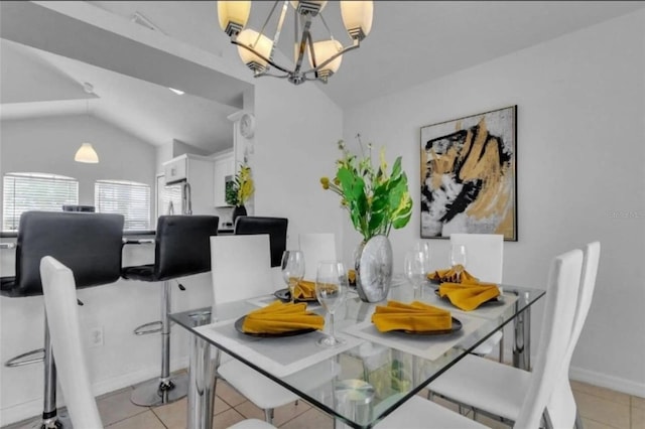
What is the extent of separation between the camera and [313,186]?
2.86 metres

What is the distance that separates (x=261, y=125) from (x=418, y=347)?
6.72ft

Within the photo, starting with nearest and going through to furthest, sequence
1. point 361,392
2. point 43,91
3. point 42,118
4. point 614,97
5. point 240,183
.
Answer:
point 361,392
point 43,91
point 614,97
point 240,183
point 42,118

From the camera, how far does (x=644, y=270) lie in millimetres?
1759

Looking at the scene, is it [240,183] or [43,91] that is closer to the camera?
[43,91]

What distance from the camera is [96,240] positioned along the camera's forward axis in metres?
1.48

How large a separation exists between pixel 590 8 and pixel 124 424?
2.30 meters

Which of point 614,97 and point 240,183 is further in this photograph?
point 240,183

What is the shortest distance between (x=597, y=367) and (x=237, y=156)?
2.83 m

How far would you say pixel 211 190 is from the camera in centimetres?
330

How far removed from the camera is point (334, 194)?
10.2 feet

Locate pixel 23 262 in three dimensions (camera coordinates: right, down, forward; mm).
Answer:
(-1195, 191, 1278)

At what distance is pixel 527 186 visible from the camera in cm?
213

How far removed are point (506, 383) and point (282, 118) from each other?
2192mm

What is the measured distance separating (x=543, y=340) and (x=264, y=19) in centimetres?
89

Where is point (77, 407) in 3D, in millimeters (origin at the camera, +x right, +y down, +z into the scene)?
(-456, 359, 595)

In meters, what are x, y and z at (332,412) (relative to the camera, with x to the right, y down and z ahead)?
(0.02, 0.35, 0.57)

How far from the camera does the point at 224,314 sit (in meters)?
1.10

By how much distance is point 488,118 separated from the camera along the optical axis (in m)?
2.27

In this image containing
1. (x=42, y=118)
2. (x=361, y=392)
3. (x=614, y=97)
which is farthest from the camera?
(x=42, y=118)

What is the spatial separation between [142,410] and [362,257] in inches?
59.3

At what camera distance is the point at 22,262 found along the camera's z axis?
1.28 meters

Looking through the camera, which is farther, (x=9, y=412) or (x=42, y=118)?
(x=42, y=118)
